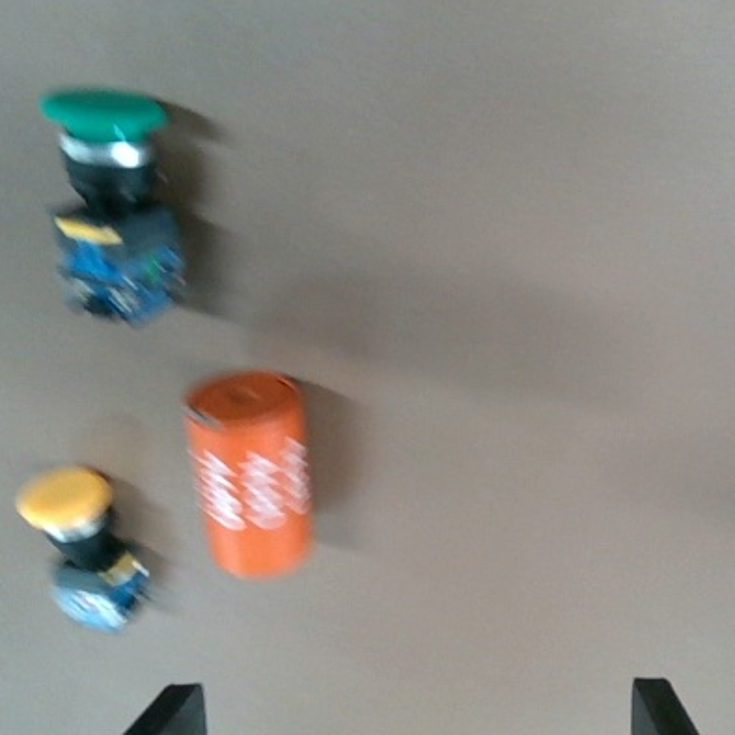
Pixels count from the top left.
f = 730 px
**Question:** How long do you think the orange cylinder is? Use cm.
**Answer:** 8.8 centimetres

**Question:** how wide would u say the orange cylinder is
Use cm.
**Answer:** 4.4 centimetres

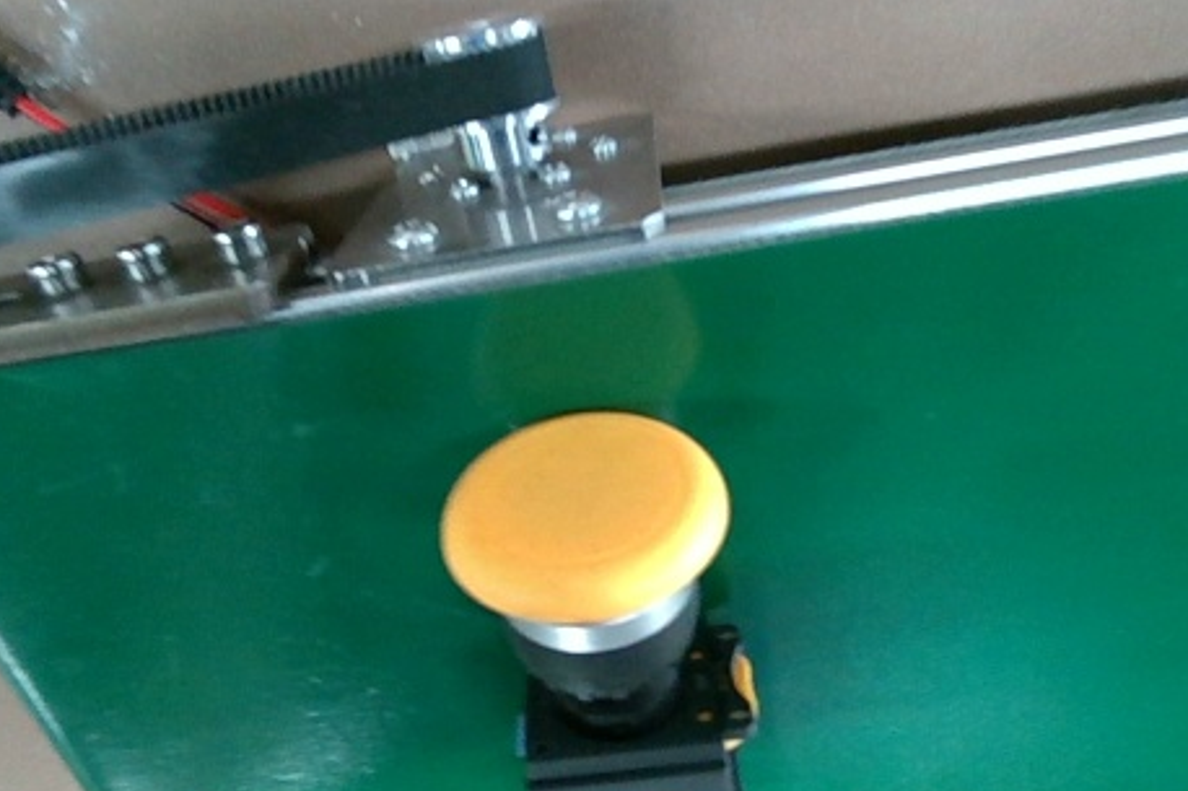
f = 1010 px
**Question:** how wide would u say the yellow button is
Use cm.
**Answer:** 4.1 centimetres

